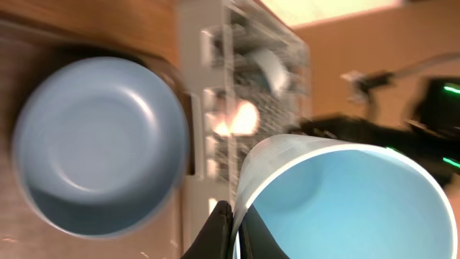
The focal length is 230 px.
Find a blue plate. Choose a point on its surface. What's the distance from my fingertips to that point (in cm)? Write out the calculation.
Where the fingertips would meet: at (229, 212), depth: about 9.5 cm
Blue plate: at (101, 139), depth: about 29.5 cm
Ahead = object depth - fingertip depth = 29.5 - 9.5 = 20.0 cm
Right of the fingertips: about -16.5 cm
Down from the fingertips: about -2.2 cm
Straight-line distance = sqrt(ahead^2 + right^2 + down^2) = sqrt(20.0^2 + (-16.5)^2 + (-2.2)^2) = 26.0 cm
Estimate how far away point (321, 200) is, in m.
0.143
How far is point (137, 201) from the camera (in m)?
0.314
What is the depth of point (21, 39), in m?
0.228
